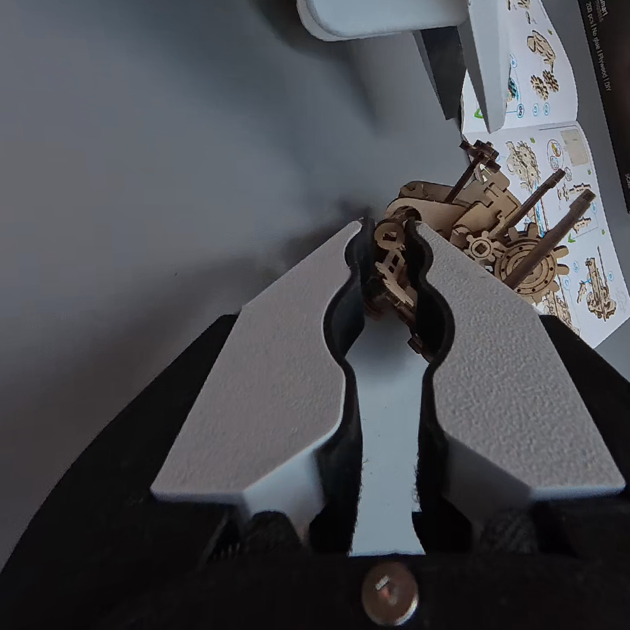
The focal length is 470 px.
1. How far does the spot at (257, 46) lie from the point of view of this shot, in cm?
About 18.3 cm.
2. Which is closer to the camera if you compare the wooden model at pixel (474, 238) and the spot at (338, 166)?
The wooden model at pixel (474, 238) is closer to the camera.
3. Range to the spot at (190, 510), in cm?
I'd say 6.9 cm.
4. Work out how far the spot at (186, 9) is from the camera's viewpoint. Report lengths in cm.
17.0 cm, roughly.
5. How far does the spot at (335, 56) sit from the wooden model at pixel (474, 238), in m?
I get 0.118 m.
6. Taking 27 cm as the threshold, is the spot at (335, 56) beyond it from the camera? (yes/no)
No
